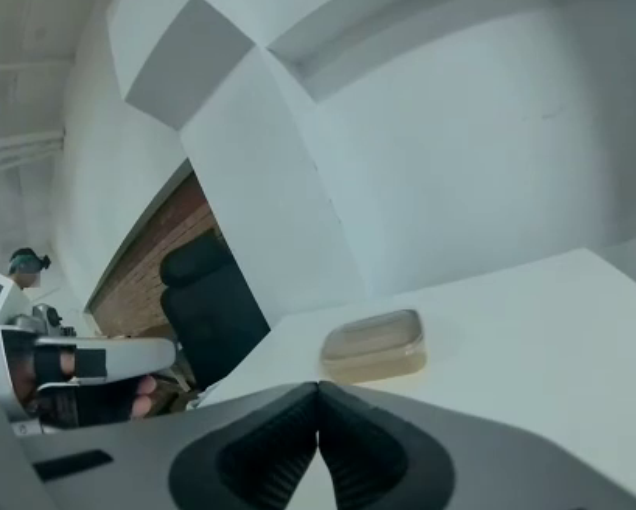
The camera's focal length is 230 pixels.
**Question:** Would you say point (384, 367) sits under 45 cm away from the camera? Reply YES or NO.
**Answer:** YES.

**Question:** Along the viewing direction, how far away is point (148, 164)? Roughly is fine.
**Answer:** ~88 cm.

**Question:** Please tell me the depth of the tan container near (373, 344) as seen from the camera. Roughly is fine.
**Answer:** ~31 cm.

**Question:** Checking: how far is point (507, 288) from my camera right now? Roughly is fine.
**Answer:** ~35 cm.

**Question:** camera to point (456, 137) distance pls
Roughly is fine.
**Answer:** ~51 cm.

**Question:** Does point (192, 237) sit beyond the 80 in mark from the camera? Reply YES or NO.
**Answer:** NO.

